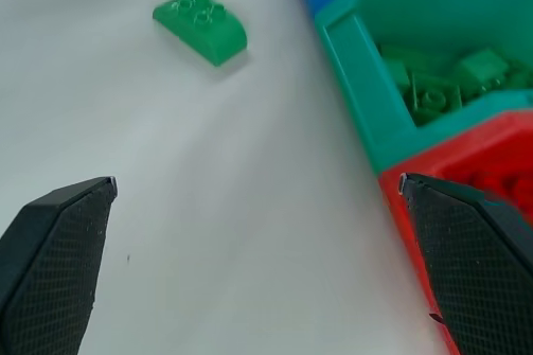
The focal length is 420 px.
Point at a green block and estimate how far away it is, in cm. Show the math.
Location: (198, 19)
Endpoints: (172, 0), (240, 51)
Apparent size = sqrt((240 - 172)^2 + (51 - 0)^2) = 85 px
True size: about 5.9 cm
Depth = focal length * true size / apparent size = 420 * 5.9 / 85 = 29.2 cm
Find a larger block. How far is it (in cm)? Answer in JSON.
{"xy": [379, 11], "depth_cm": 25.8}
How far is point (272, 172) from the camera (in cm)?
24.3
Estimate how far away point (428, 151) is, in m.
0.20
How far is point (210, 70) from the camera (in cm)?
28.3
